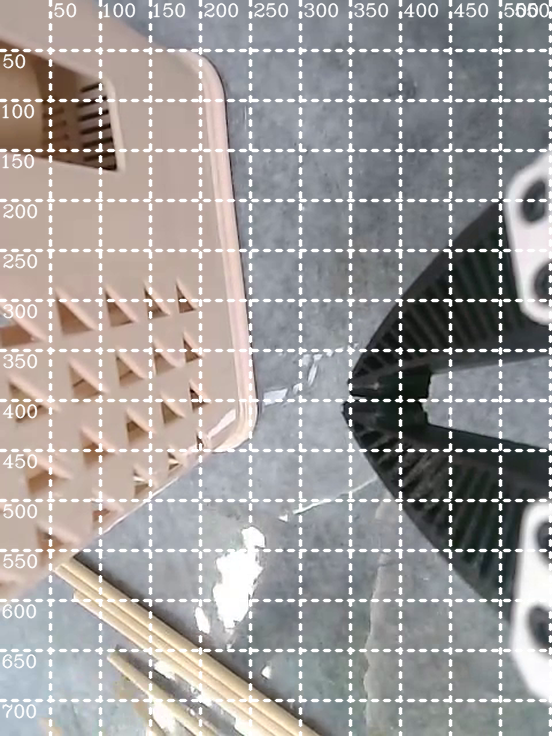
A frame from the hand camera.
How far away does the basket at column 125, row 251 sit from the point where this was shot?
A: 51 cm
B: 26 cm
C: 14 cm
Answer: C
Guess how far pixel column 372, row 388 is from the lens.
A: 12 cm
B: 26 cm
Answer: A
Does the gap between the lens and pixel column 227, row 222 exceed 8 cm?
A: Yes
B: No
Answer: A
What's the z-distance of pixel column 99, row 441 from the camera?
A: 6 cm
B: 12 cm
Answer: B
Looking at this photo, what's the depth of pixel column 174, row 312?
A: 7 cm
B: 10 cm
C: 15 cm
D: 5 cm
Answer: C
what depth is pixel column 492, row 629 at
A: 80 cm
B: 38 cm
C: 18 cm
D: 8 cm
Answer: C
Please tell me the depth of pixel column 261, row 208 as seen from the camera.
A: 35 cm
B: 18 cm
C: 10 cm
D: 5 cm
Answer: B
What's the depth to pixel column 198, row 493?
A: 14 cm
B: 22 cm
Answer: B
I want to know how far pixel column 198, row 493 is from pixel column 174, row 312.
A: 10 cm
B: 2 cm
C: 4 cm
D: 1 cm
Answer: A
